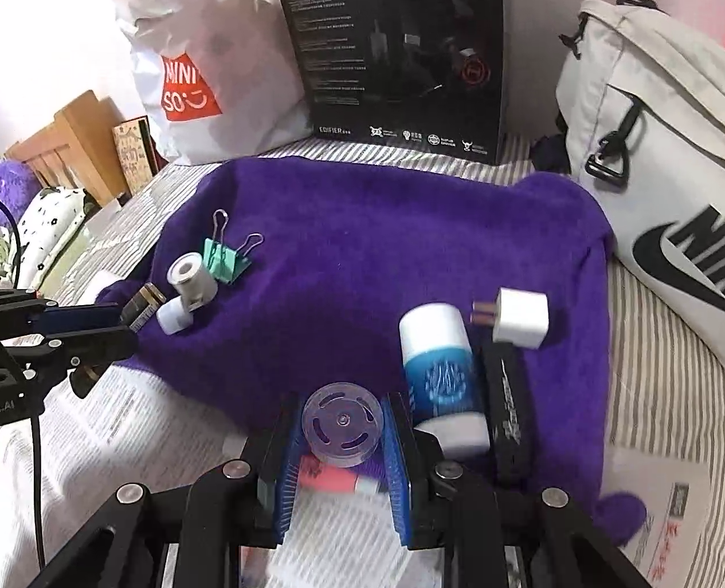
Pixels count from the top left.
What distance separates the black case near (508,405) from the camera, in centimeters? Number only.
16.4
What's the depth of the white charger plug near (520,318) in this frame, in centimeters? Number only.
17.9
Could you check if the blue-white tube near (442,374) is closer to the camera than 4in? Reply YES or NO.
NO.
